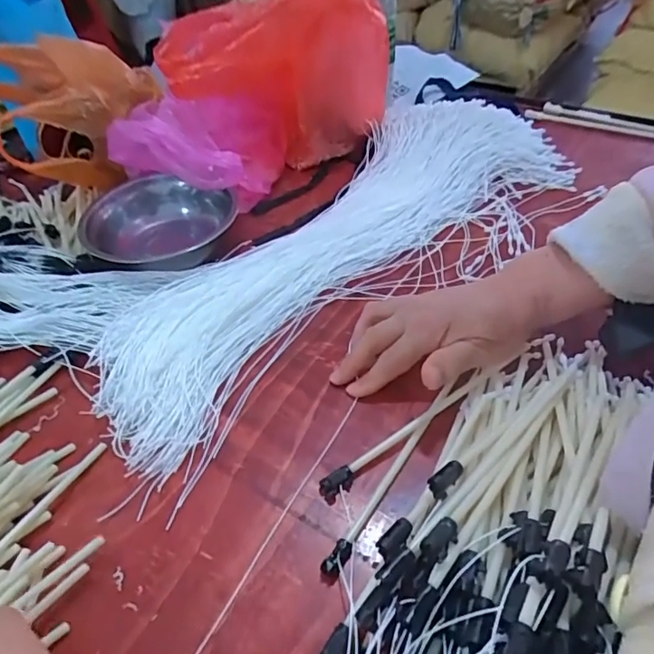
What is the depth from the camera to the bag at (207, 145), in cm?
59.0
